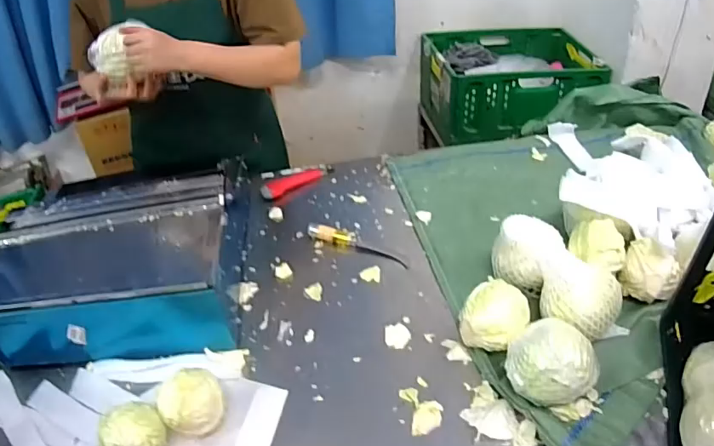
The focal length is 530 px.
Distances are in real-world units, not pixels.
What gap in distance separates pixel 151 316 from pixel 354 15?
48.01 inches

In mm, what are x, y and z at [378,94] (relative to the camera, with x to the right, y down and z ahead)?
(76, -478, 1913)

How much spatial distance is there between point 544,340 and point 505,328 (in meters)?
0.083

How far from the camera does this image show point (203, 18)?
2.973ft

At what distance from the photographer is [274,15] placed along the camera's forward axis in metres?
0.898

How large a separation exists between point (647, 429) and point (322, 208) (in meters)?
0.715

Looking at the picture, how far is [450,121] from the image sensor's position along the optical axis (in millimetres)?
1646

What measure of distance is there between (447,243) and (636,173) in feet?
1.337

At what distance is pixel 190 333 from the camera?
31.13 inches

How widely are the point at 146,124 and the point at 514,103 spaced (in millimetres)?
1123

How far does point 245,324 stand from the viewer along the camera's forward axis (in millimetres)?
839

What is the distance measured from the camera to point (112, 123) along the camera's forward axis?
56.58 inches

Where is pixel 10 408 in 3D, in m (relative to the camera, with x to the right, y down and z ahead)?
(-0.589, 0.288, 0.695)

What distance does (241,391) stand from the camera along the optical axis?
2.429 feet

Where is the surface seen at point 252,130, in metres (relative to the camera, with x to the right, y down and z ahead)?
(-0.222, -0.199, 1.090)

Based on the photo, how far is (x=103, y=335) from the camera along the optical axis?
30.61 inches

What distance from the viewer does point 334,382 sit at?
75.0 cm
